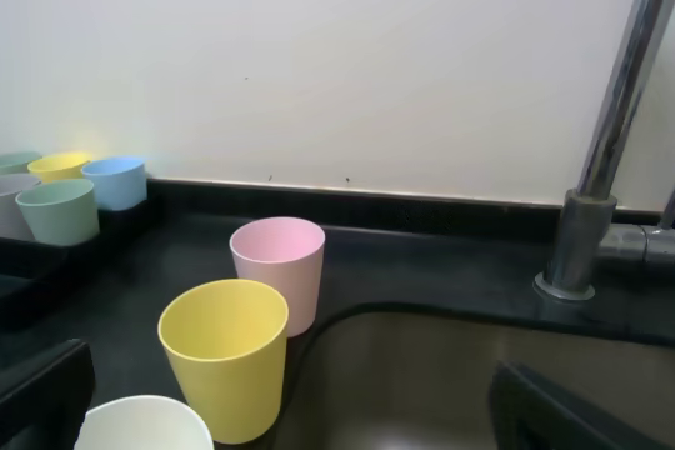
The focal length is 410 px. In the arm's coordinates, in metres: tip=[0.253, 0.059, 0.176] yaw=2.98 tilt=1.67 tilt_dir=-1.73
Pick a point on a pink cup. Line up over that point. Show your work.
Pink cup: pixel (279, 270)
Where the gripper would land: below the image
Offset right in the image ≈ -0.031 m
Offset up in the image ≈ 0.186 m
Image right, in the arm's axes = (cos(yaw), sin(yaw)) = (cos(2.98), sin(2.98)) = (-0.987, 0.161)
Image up, in the arm's axes = (-sin(yaw), cos(yaw)) = (-0.161, -0.987)
Move = offset right × image right + offset up × image up = -0.031 × (-0.987, 0.161) + 0.186 × (-0.161, -0.987) = (0.001, -0.189) m
New position = tip + move = (0.253, 0.059) + (0.001, -0.189) = (0.254, -0.130) m
Distance to move = √(0.001² + (-0.189)²) = 0.189 m
Already lined up (within 0.02 m)? 0.189 ≥ 0.02, so no
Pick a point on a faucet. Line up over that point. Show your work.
Faucet: pixel (615, 138)
Where the gripper would land: below the image
Offset right in the image ≈ 0.247 m
Offset up in the image ≈ 0.279 m
Image right, in the arm's axes = (cos(yaw), sin(yaw)) = (cos(2.98), sin(2.98)) = (-0.987, 0.161)
Image up, in the arm's axes = (-sin(yaw), cos(yaw)) = (-0.161, -0.987)
Move = offset right × image right + offset up × image up = 0.247 × (-0.987, 0.161) + 0.279 × (-0.161, -0.987) = (-0.289, -0.236) m
New position = tip + move = (0.253, 0.059) + (-0.289, -0.236) = (-0.036, -0.177) m
Distance to move = √((-0.289)² + (-0.236)²) = 0.373 m
Already lined up (within 0.02 m)? 0.373 ≥ 0.02, so no
